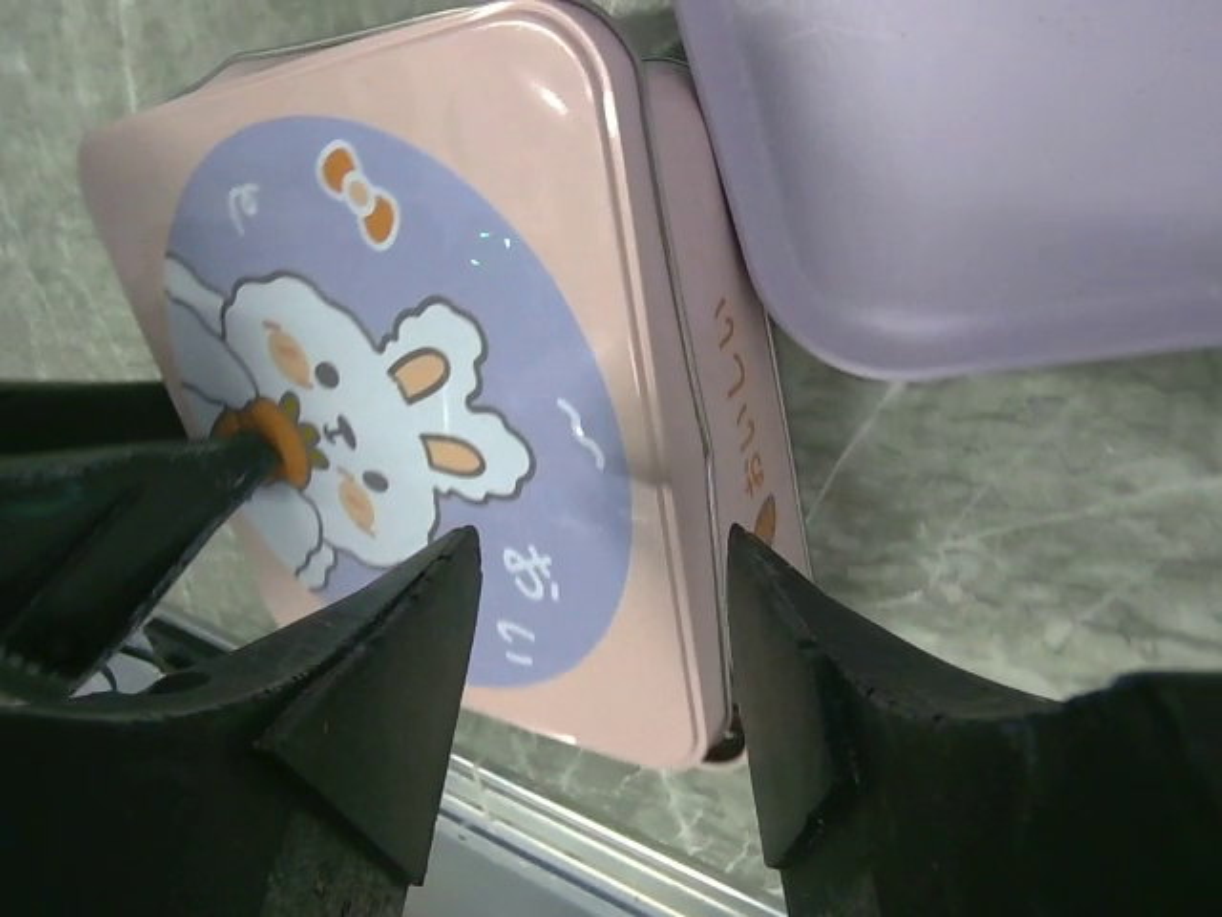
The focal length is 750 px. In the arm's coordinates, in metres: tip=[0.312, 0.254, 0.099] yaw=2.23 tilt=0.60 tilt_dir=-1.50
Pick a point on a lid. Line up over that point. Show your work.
Lid: pixel (969, 186)
Spot straight below the gripper: (645, 497)
Error right in the picture ≈ 0.045 m
Error up in the picture ≈ 0.059 m
Picture right, in the arm's axes = (cos(yaw), sin(yaw)) = (cos(2.23), sin(2.23)) = (-0.612, 0.790)
Picture up, in the arm's axes = (-sin(yaw), cos(yaw)) = (-0.790, -0.612)
Move = error right * picture right + error up * picture up = 0.045 * (-0.612, 0.790) + 0.059 * (-0.790, -0.612) = (-0.074, -0.001) m
New position = tip + move = (0.312, 0.254) + (-0.074, -0.001) = (0.238, 0.253) m
Length of the move = sqrt((-0.074)^2 + (-0.001)^2) = 0.074 m
Lined up to begin with (within 0.02 m)? 0.074 >= 0.02, so no
